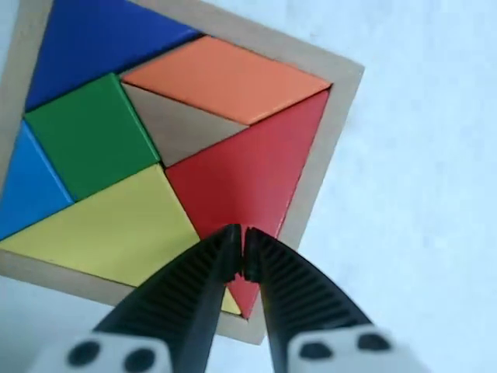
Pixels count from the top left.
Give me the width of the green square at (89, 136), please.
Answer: 3.5 cm
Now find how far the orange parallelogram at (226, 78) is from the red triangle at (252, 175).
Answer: 3.7 cm
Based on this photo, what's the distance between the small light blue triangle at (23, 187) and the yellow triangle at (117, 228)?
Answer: 3.6 cm
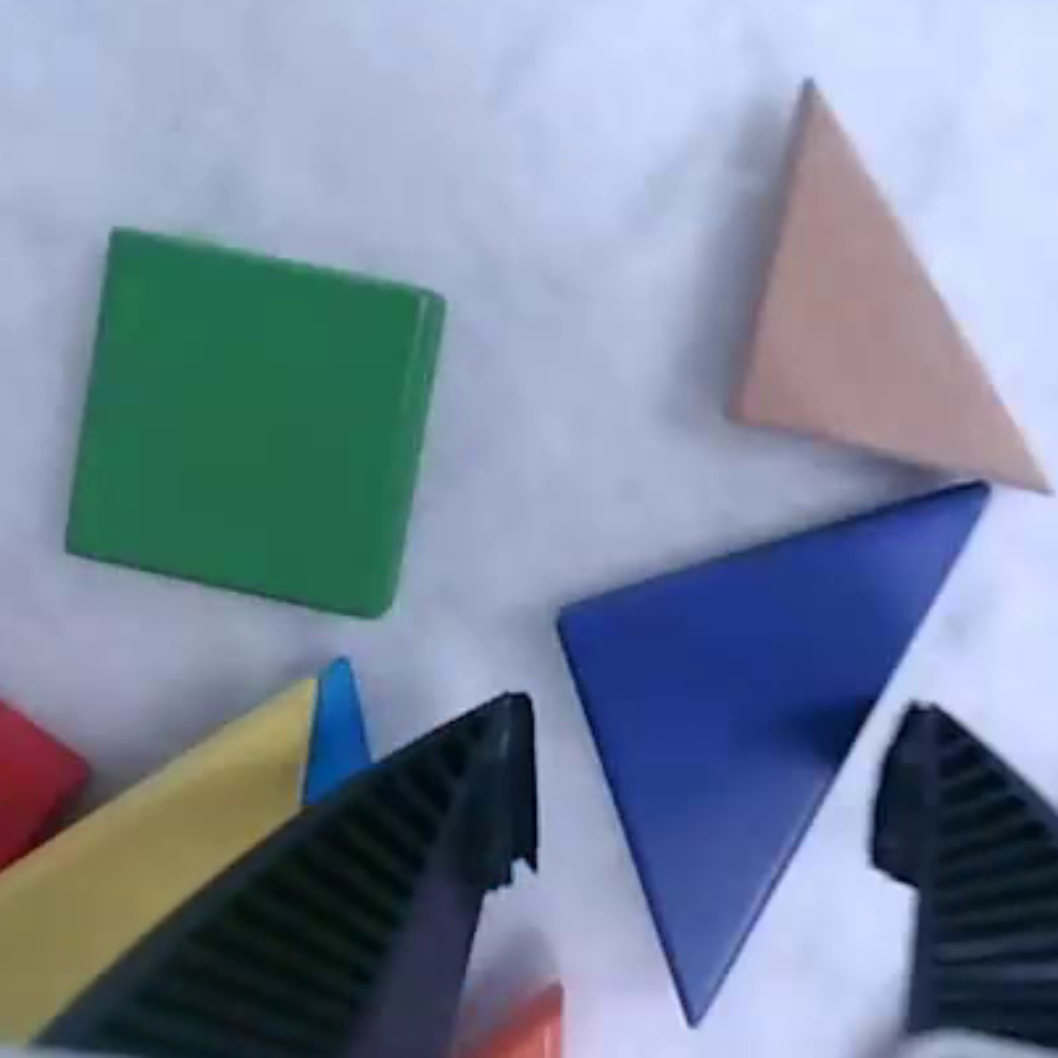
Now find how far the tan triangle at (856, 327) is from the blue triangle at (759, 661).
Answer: 3.7 cm
